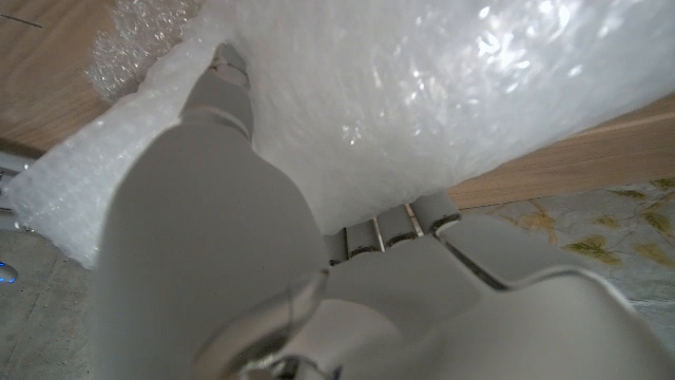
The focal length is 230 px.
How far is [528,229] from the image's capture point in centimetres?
35.8

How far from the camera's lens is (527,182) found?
0.367 m

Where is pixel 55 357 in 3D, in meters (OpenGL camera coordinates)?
(-0.645, -0.344, -0.547)

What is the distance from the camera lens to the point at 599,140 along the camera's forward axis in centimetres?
29.7

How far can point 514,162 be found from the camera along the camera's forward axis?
13.10 inches

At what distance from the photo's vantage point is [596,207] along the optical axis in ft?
1.124

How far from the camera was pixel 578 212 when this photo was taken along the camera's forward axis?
345mm

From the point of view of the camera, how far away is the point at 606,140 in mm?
298

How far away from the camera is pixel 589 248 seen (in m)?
0.317

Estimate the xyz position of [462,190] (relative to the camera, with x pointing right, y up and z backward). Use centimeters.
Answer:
(22.0, 0.9, -39.6)
